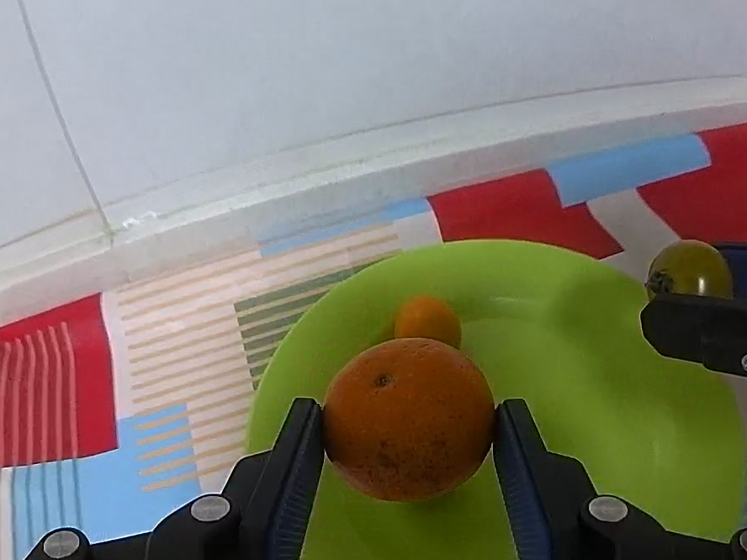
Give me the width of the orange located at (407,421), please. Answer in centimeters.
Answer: approx. 3.8 cm
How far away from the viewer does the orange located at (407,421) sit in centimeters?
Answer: approx. 10.6 cm
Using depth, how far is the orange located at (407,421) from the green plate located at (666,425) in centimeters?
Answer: approx. 16.2 cm
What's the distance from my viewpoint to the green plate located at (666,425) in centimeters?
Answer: approx. 21.0 cm
